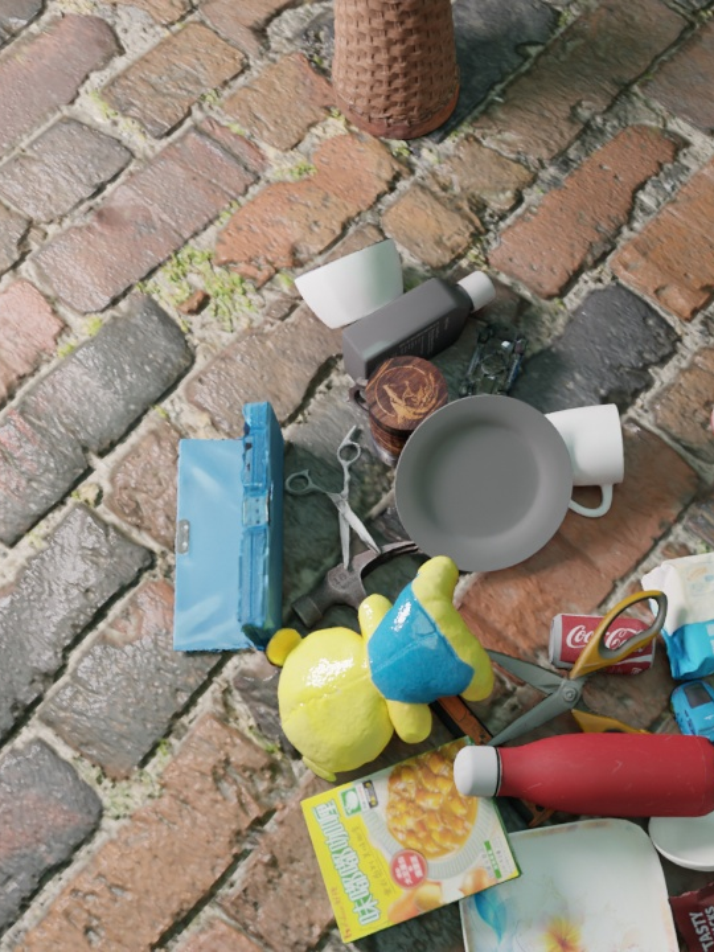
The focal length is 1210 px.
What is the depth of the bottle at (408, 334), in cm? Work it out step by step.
Opposite edges: (344, 365), (492, 282)
True span ≈ 17.9 cm
Apparent span = √((492 - 344)² + (365 - 282)²) = 170 px
Distance = focal length × true span / apparent span = 1210 × 17.9 / 170 = 127.4 cm
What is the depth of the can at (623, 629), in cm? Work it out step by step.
Opposite edges: (548, 643), (654, 648)
True span ≈ 10.2 cm
Apparent span = √((654 - 548)² + (648 - 643)²) = 106 px
Distance = focal length × true span / apparent span = 1210 × 10.2 / 106 = 116.4 cm
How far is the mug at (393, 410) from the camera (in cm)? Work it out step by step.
Opposite edges: (440, 371), (376, 450)
True span ≈ 10.3 cm
Apparent span = √((440 - 376)² + (450 - 371)²) = 102 px
Distance = focal length × true span / apparent span = 1210 × 10.3 / 102 = 122.2 cm
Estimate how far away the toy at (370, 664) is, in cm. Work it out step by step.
Opposite edges: (281, 729), (475, 636)
True span ≈ 19.5 cm
Apparent span = √((475 - 281)² + (729 - 636)²) = 215 px
Distance = focal length × true span / apparent span = 1210 × 19.5 / 215 = 109.7 cm
